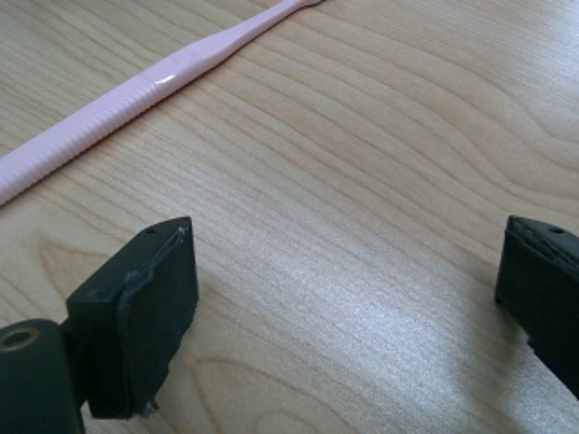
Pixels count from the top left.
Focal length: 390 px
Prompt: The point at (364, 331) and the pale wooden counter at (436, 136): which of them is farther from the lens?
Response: pale wooden counter at (436, 136)

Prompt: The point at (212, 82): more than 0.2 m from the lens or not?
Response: no

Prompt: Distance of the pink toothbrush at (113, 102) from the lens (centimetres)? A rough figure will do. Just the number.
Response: 13

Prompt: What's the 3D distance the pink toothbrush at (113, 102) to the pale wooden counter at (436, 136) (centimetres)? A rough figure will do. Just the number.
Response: 11

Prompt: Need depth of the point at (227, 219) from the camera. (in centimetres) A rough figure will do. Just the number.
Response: 12

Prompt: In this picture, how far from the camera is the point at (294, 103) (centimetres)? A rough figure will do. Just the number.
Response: 14

